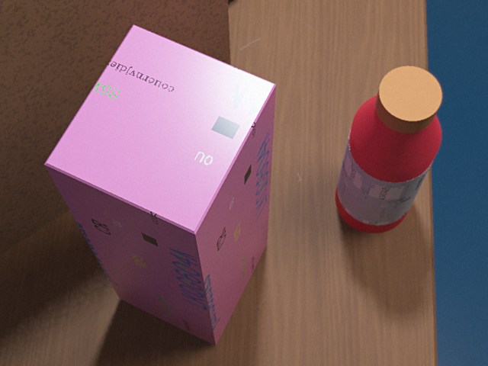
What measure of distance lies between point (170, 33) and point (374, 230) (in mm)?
177

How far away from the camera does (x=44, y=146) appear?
439 millimetres

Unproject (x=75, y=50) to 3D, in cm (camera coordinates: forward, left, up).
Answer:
(38.8, 8.0, 6.2)

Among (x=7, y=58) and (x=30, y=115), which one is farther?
(x=30, y=115)

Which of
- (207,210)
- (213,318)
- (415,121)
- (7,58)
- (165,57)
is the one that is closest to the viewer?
(207,210)

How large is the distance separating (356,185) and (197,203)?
0.568 feet

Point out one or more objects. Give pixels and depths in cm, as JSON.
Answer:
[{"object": "box", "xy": [171, 179], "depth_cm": 31.0}]

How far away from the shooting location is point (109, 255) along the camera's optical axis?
40.0cm

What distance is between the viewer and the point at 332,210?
0.516 m

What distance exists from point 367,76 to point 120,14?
21.8 cm

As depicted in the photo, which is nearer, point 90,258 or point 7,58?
point 7,58

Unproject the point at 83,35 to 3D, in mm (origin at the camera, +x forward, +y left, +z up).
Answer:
(383, 75, 69)

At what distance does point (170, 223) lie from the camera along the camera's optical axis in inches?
11.97

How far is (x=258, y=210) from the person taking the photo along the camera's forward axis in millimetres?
419

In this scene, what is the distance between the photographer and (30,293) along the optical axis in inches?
19.53

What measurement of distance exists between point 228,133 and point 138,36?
58 mm

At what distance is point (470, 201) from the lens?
1.282 meters

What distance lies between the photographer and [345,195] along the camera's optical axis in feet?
1.589
